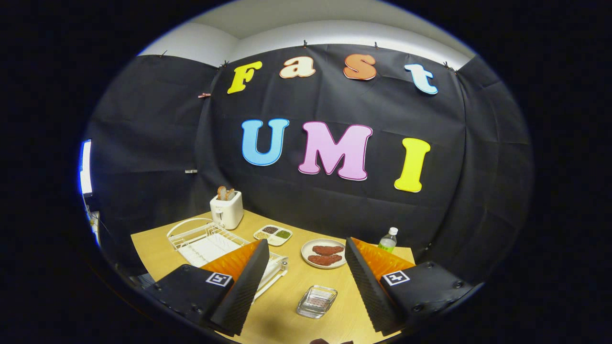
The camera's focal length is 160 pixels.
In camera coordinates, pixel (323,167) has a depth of 77.1 cm.
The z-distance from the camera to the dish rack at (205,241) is 50.6 cm.
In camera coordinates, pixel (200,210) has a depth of 96.4 cm.
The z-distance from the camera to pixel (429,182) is 62.9 cm.
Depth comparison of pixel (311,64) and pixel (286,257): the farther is pixel (311,64).
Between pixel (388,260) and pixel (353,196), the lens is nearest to pixel (388,260).
